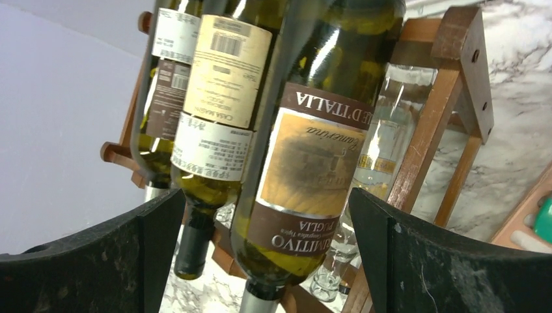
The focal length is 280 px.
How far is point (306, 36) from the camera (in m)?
0.155
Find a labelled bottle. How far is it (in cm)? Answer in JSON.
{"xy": [173, 34], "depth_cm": 26.9}
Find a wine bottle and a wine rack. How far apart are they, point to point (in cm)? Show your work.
Wine bottle: pixel (238, 32), depth ≈ 20.8 cm
Wine rack: pixel (441, 42), depth ≈ 15.1 cm
Difference in the image plane ≈ 12.2 cm
Depth difference = 20.8 - 15.1 = 5.7 cm
Straight-line distance = √(difference in the image plane² + depth difference²) = √(12.2² + 5.7²) = 13.5 cm
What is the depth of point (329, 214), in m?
0.175
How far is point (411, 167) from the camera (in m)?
0.173
